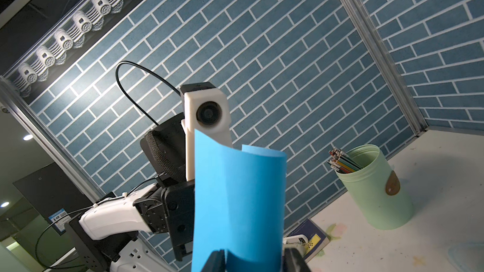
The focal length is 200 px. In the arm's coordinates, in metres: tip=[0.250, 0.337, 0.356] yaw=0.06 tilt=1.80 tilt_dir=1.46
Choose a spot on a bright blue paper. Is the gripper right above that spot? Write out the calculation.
Bright blue paper: at (249, 222)
Spot straight below the gripper: (250, 256)
Offset right in the picture: about 0.010 m
Offset up in the picture: about -0.004 m
Picture right, in the arm's axes = (cos(yaw), sin(yaw)) = (cos(0.06), sin(0.06)) = (0.998, 0.060)
Picture up, in the arm's axes = (-sin(yaw), cos(yaw)) = (-0.060, 0.998)
Move = offset right * picture right + offset up * picture up = 0.010 * (0.998, 0.060) + (-0.004) * (-0.060, 0.998) = (0.010, -0.003) m
New position = tip + move = (0.250, 0.337) + (0.010, -0.003) = (0.260, 0.334) m
Distance to move = sqrt(0.010^2 + (-0.003)^2) = 0.010 m
Lined up (within 0.02 m)? 0.010 < 0.02, so yes
